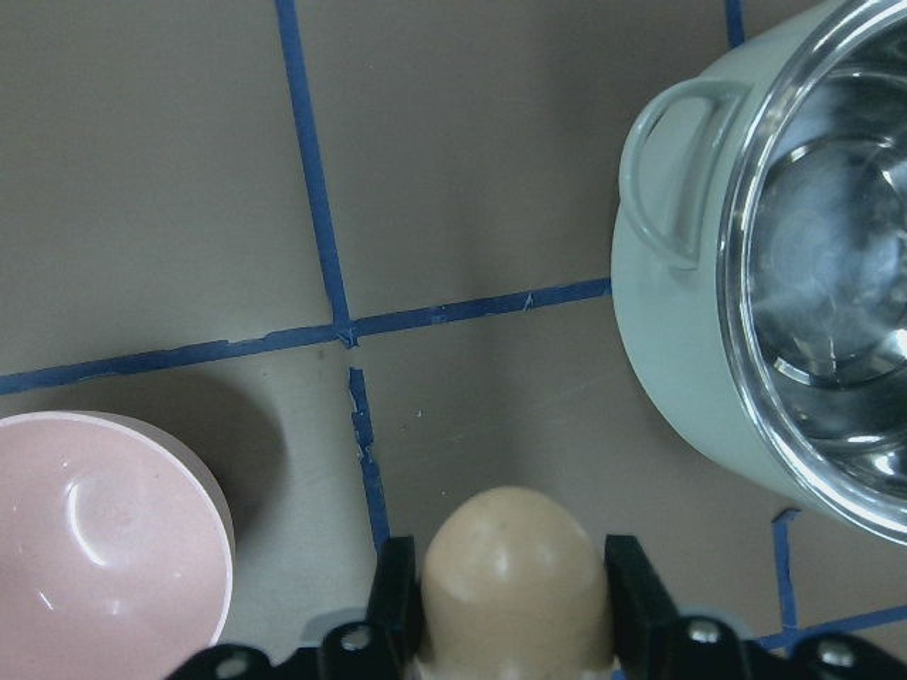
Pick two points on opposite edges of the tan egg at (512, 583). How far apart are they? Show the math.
Physical span: about 3.9 cm
Endpoints: (421, 583), (605, 583)
Apparent span = 605 - 421 = 184 px
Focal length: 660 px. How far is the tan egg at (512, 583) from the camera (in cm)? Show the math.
Distance = focal length * physical span / apparent span = 660 * 3.9 / 184 = 14.0 cm
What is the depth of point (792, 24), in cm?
24.9
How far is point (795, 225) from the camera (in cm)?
33.2
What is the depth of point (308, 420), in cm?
36.4
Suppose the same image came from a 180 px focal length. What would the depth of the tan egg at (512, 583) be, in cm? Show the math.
Distance = focal length * physical span / apparent span = 180 * 3.9 / 184 = 3.8 cm
